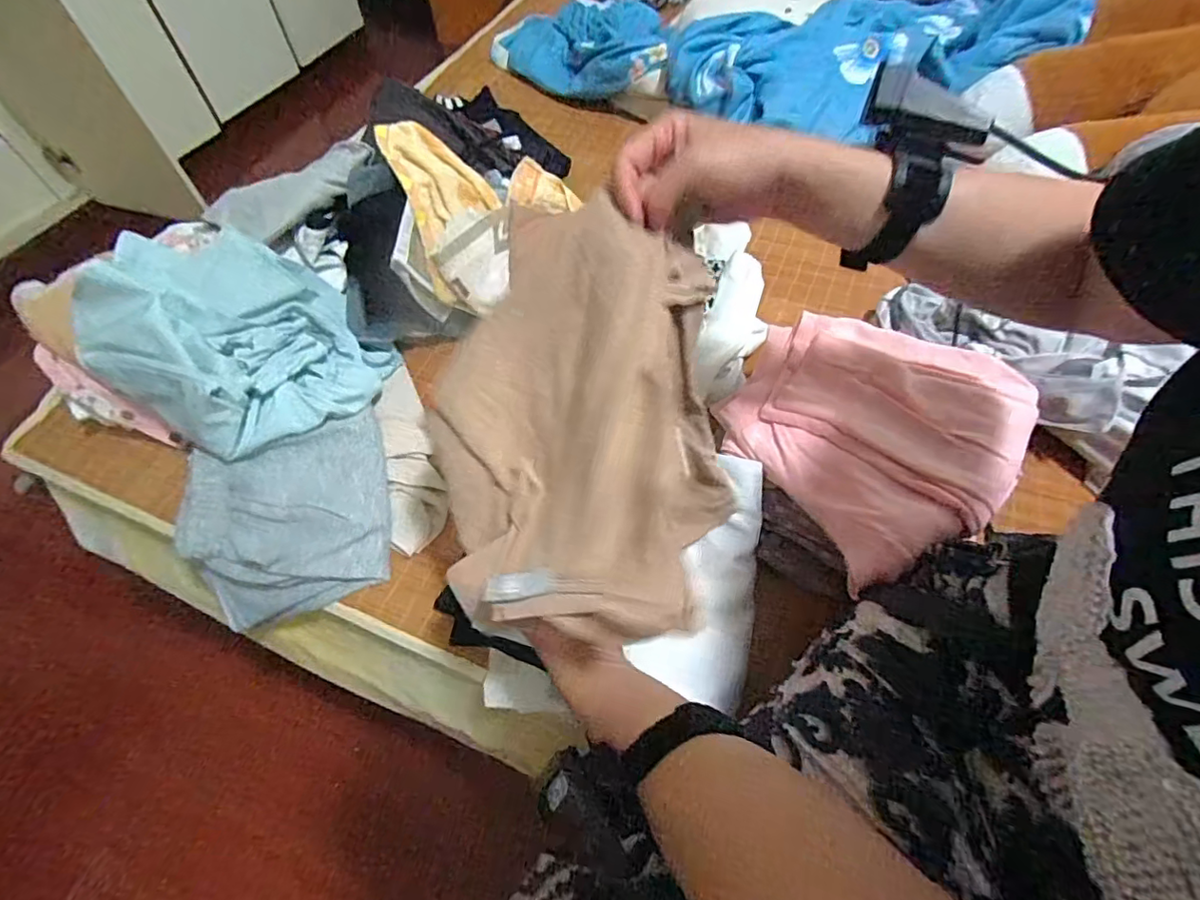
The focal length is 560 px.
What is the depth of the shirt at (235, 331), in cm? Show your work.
Opposite edges: (119, 238), (368, 406)
True span ≈ 33.7 cm
Span in the image = √((368 − 119)² + (406 − 238)²) = 300 px
Depth = focal length × true span ÷ span in the image = 560 × 33.7 ÷ 300 = 62.9 cm
